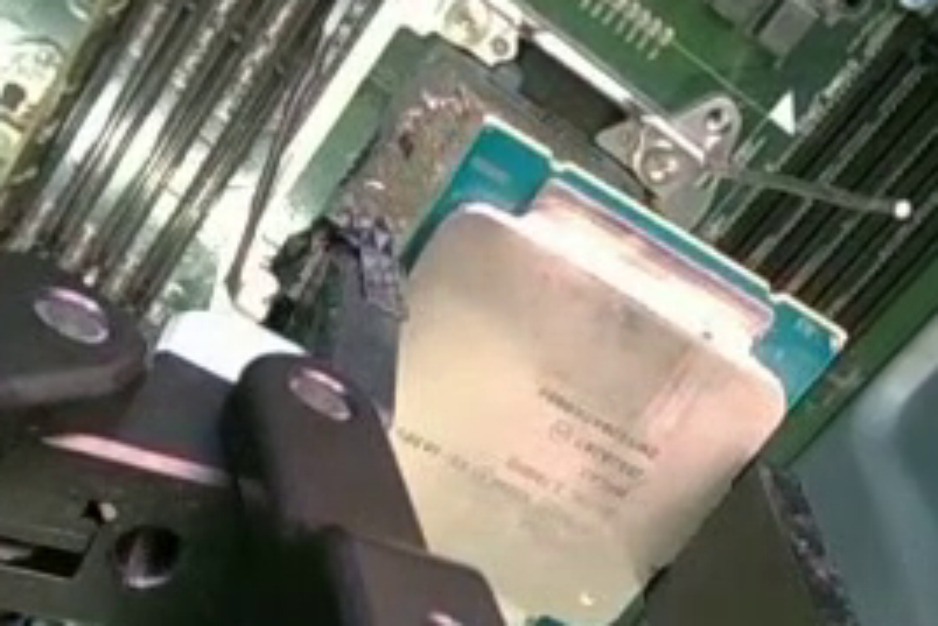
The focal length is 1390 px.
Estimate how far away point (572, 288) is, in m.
0.143
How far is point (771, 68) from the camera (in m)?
0.266
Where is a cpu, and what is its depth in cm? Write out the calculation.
Location: (596, 410)
Edges: (407, 309), (715, 502)
Apparent size = √((715 − 407)² + (502 − 309)²) = 363 px
True size ≈ 4.1 cm
Depth = focal length × true size ÷ apparent size = 1390 × 4.1 ÷ 363 = 15.7 cm
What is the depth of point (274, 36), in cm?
26.6
